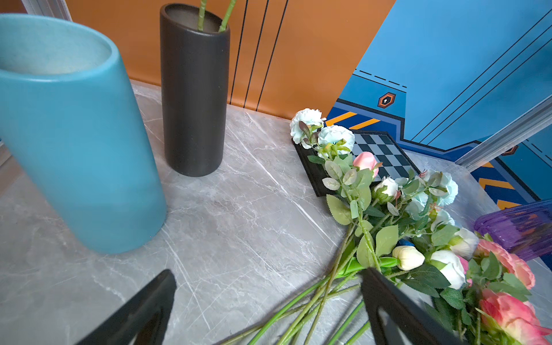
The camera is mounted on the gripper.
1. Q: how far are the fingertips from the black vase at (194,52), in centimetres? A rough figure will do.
21
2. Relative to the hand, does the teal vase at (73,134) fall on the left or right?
left
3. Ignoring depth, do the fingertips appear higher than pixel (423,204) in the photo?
no
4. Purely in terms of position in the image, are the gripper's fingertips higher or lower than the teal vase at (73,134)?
lower
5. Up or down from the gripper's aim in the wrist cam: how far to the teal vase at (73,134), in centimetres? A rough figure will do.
up by 5
